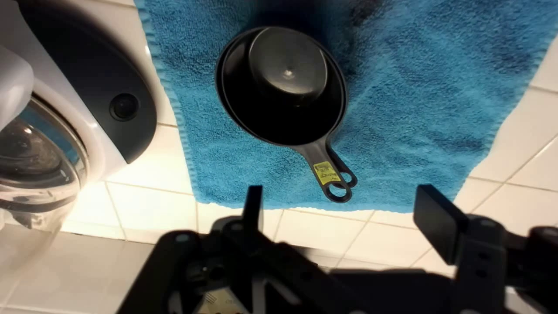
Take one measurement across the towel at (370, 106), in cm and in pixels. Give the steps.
Physical size ≈ 29.0 cm
Endpoints: (172, 106), (515, 106)
Size in pixels = 515 - 172 = 343 px
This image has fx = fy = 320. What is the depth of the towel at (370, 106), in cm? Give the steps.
Depth = focal length × physical size / size in pixels = 320 × 29.0 / 343 = 27.1 cm
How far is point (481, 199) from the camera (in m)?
0.361
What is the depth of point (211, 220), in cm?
43.4
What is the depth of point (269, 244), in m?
0.100
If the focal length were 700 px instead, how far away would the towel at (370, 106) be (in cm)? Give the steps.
Depth = focal length × physical size / size in pixels = 700 × 29.0 / 343 = 59.2 cm
